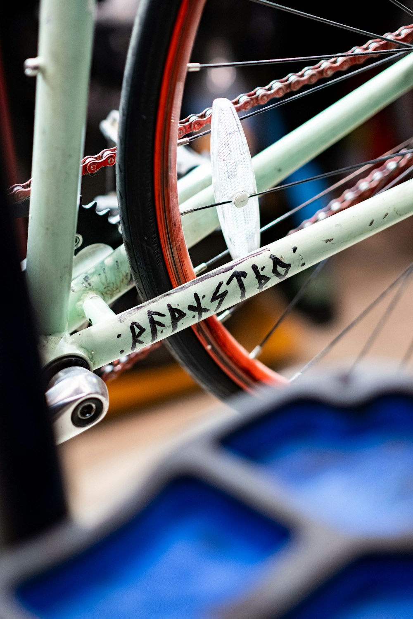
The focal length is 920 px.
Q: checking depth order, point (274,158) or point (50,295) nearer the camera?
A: Point (50,295).
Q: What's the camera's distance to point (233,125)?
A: 528 mm.
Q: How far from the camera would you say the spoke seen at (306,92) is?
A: 557 mm.
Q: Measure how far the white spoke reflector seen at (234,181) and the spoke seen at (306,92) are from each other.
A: 74 mm.
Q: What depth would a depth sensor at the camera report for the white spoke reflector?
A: 539 mm.
